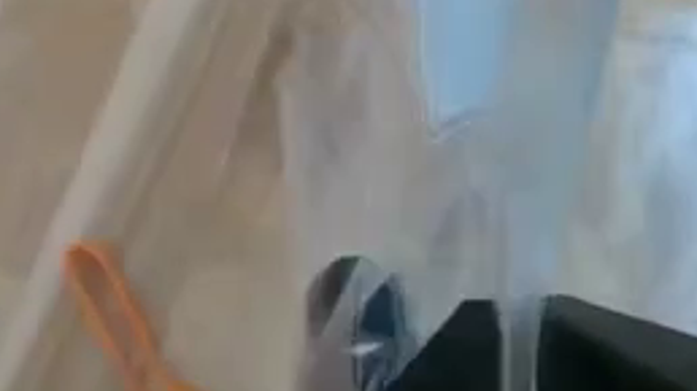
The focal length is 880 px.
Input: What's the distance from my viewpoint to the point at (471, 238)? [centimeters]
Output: about 28.0 centimeters
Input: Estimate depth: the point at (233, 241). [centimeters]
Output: about 28.0 centimeters
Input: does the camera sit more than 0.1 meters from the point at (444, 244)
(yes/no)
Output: yes
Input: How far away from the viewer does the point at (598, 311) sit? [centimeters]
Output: about 9.8 centimeters
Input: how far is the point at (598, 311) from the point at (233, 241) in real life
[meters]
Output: about 0.193 meters
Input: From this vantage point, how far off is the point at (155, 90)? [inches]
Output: about 11.7 inches
